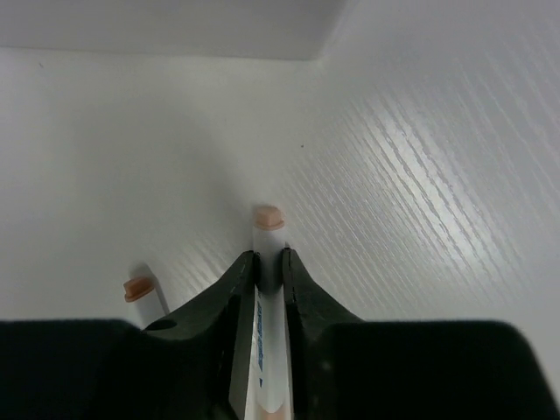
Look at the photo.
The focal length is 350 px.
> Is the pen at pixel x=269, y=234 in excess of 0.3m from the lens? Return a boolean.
false
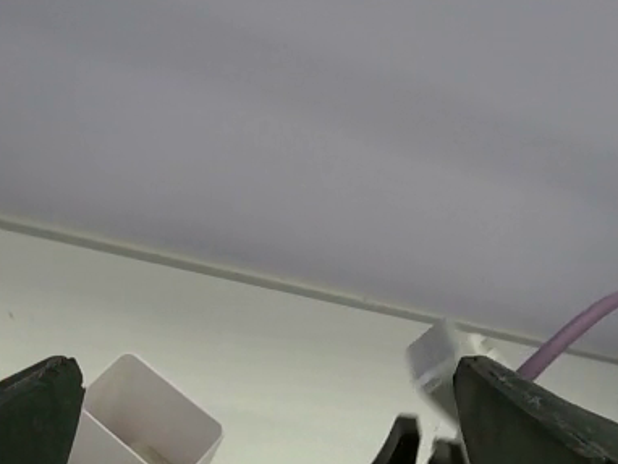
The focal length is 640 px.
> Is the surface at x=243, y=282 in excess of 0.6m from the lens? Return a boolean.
true
